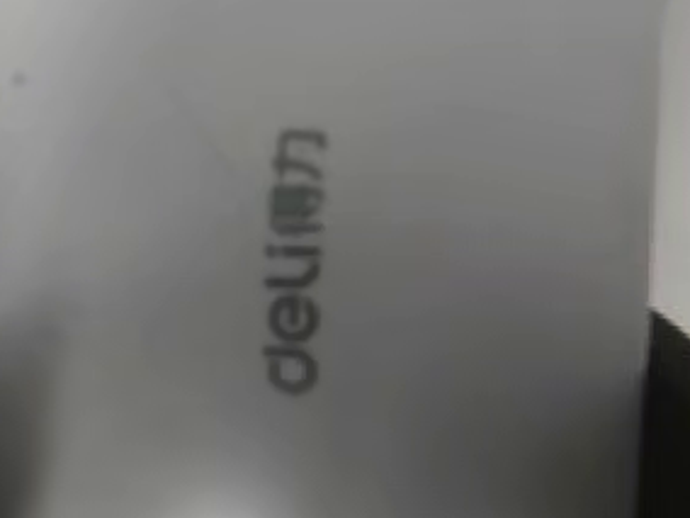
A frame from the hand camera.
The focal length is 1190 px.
So how far away from us is the surface at (628, 499) in this picture in metres? A rough figure will do. Reply in plain English.
=> In this image, the depth of the surface at (628, 499) is roughly 0.11 m.
How far is the surface at (278, 91) from the surface at (598, 448) in metres? A rough figure will do. Reply in plain English.
=> The distance from the surface at (278, 91) to the surface at (598, 448) is 0.04 m.
Quick one: depth of the surface at (343, 460) in metres? A rough figure will do. Reply in plain English.
=> Measured from the camera, the surface at (343, 460) is 0.11 m away.
